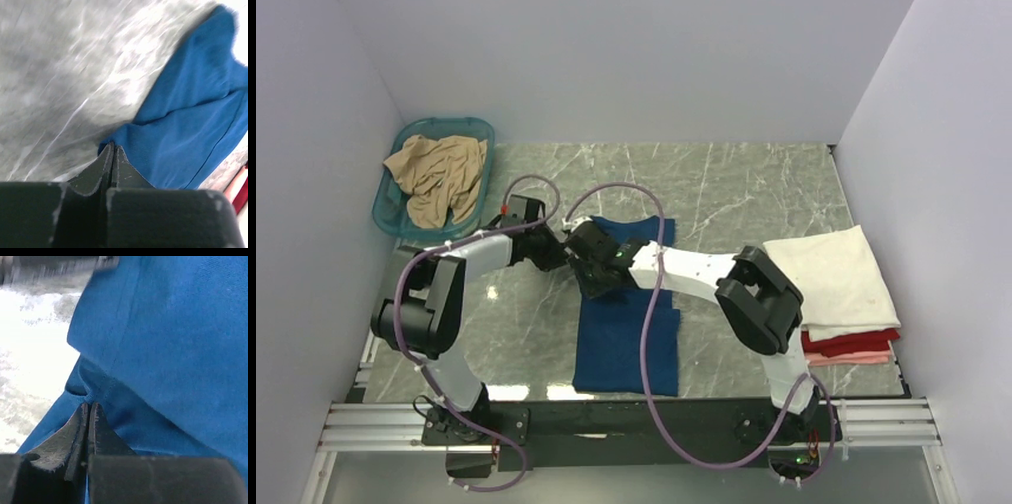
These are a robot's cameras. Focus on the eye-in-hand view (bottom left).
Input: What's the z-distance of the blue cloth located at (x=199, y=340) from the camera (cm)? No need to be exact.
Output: The depth is 14 cm.
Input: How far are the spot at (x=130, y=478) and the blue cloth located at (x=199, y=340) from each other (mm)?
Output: 122 mm
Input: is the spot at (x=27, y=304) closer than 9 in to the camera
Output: yes
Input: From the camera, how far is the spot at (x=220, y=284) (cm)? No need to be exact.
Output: Roughly 14 cm.
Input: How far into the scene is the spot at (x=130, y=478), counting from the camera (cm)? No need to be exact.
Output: Roughly 3 cm from the viewpoint.
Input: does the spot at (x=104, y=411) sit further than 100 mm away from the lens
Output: yes
